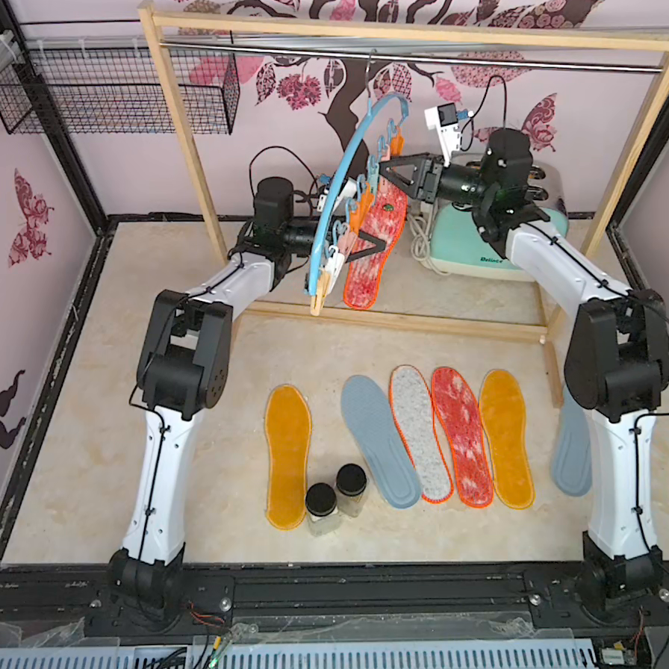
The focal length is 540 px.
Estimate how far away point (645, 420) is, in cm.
60.4
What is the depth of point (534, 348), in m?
1.022
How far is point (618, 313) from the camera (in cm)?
61.3
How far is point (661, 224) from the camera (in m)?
1.206
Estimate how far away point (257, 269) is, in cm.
77.7
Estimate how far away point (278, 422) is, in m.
0.927
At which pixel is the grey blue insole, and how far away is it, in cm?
(364, 400), 95.4 cm
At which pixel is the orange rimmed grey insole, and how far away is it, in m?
(409, 392), 0.956 m
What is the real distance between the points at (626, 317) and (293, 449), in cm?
54.0
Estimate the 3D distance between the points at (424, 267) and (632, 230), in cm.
51.7
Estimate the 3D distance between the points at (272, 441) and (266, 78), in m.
0.662
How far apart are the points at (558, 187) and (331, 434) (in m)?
0.655
